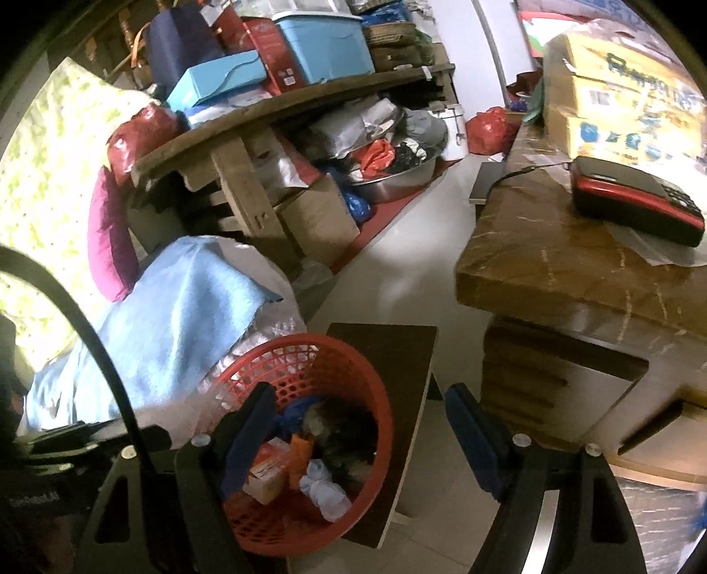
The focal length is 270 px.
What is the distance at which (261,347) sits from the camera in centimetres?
31.5

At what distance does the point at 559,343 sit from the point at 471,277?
12.7cm

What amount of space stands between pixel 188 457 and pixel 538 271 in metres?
0.176

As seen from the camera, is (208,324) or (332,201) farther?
(332,201)

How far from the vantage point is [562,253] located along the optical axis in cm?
12.4

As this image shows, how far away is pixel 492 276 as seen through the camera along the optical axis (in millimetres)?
136

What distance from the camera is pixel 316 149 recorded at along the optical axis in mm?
1008

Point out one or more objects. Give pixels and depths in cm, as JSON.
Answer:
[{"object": "cluttered wooden bench", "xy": [283, 111], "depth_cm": 63.0}, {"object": "dark board", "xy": [398, 353], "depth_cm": 40.4}, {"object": "wooden cabinet", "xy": [575, 274], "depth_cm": 11.3}, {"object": "orange-and-white carton", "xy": [265, 473], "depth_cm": 24.4}, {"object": "basket", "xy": [376, 389], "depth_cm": 22.6}, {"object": "steel basin", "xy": [393, 177], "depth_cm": 113.4}]

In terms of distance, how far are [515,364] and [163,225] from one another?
4.708 ft

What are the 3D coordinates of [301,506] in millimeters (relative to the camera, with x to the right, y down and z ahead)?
(-64, 218, 241)

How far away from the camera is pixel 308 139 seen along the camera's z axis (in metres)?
0.963

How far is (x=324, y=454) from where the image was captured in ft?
0.827

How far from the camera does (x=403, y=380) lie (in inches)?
14.60

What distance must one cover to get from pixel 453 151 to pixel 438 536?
1.833 metres

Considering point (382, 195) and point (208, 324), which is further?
point (382, 195)

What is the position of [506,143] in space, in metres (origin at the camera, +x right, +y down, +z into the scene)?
(0.923, -1.047, 1.266)

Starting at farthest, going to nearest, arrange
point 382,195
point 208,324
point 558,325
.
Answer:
point 382,195 > point 208,324 > point 558,325

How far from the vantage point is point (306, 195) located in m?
0.864
